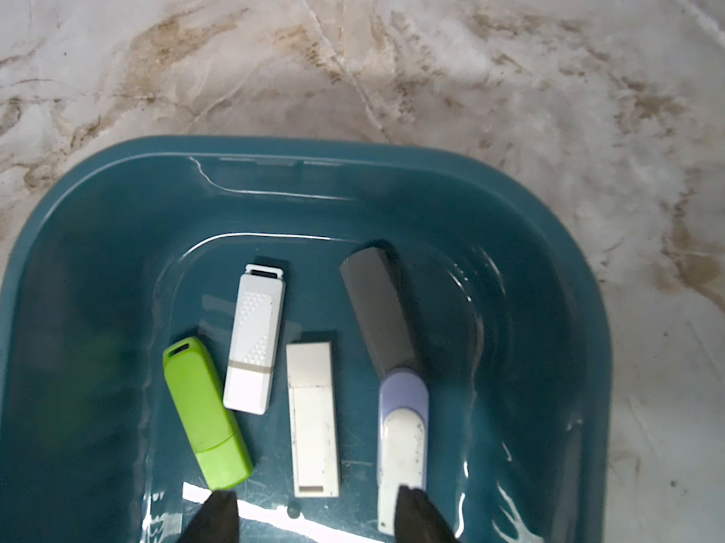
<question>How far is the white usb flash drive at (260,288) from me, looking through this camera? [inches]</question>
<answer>About 6.6 inches.</answer>
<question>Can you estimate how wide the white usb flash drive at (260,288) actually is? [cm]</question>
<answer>About 1.8 centimeters.</answer>
